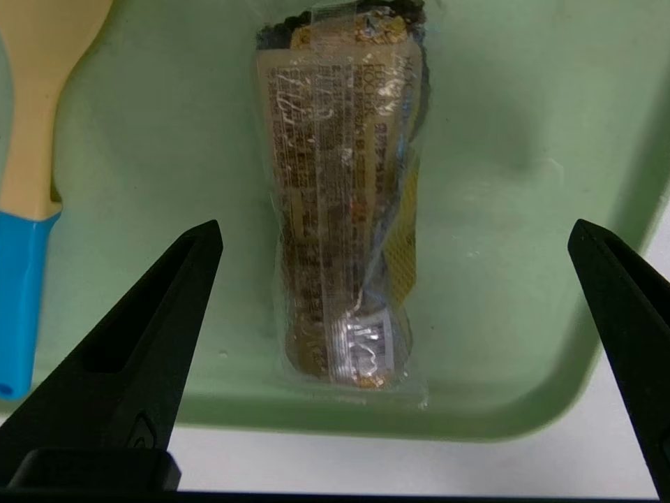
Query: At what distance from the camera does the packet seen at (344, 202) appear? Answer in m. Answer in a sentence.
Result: The estimated depth of the packet seen at (344, 202) from the camera is 0.115 m.
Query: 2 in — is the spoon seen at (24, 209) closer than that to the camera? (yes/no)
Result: no
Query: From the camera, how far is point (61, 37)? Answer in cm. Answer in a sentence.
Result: Seen from the camera, point (61, 37) lies at a depth of 12.4 cm.
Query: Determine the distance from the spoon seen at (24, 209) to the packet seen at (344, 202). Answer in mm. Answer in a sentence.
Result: A string stretched from the spoon seen at (24, 209) to the packet seen at (344, 202) would measure 99 mm.
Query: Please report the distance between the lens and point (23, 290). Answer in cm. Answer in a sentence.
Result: Along the camera's viewing axis, point (23, 290) is 15.1 cm out.
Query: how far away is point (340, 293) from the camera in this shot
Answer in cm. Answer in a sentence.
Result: The camera is separated from point (340, 293) by 12.8 cm.
